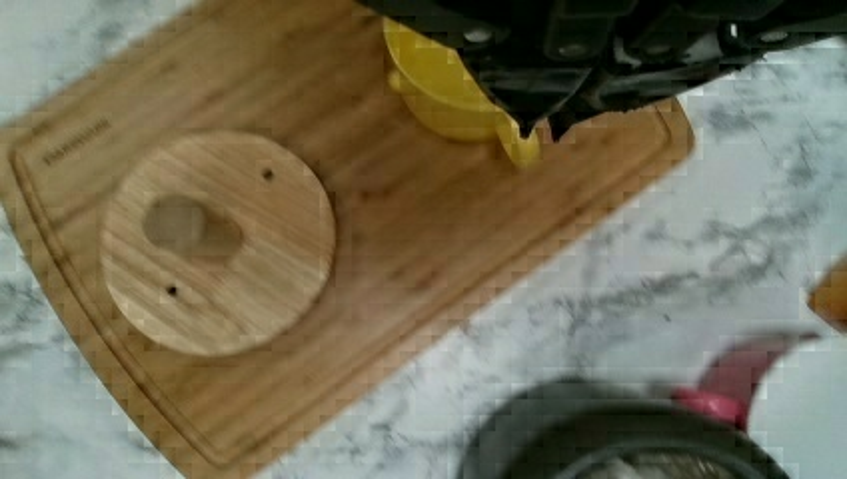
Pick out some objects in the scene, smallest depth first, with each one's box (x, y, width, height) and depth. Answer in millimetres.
- white plate: [749, 337, 98, 142]; 332 mm
- round wooden lid: [100, 132, 236, 223]; 345 mm
- wooden cutting board: [0, 0, 693, 477]; 411 mm
- yellow cup: [384, 18, 157, 150]; 419 mm

